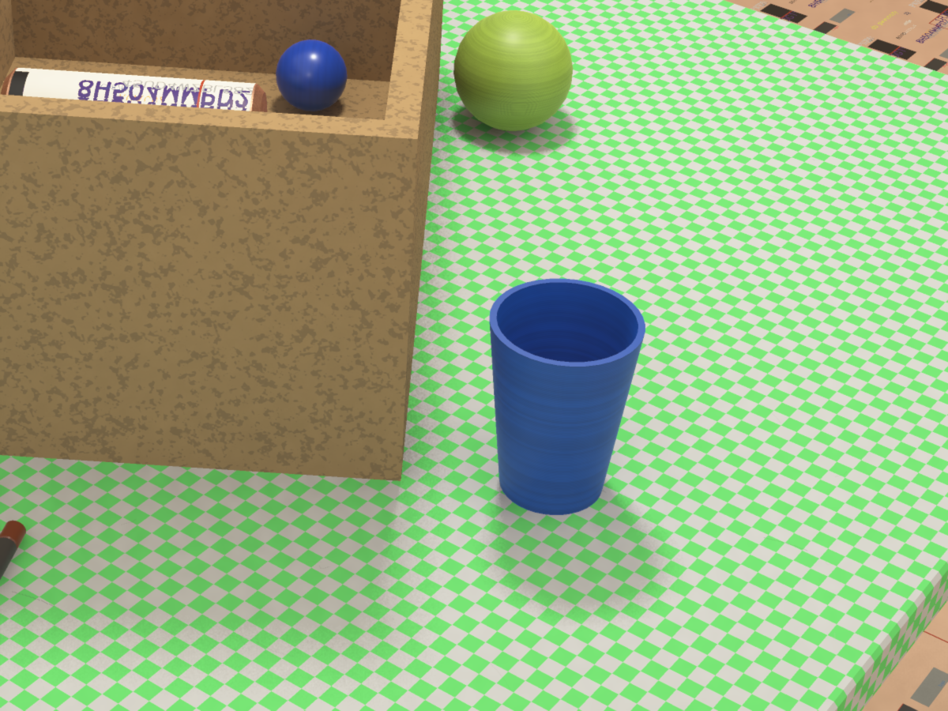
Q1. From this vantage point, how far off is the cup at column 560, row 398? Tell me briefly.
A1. About 84 cm.

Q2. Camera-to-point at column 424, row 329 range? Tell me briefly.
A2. The point at column 424, row 329 sits about 99 cm away.

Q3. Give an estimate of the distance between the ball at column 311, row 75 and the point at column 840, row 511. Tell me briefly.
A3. They're about 41 cm apart.

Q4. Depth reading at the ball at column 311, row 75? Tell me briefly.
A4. Somewhere near 113 cm.

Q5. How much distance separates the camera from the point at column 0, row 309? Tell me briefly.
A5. About 85 cm from the camera.

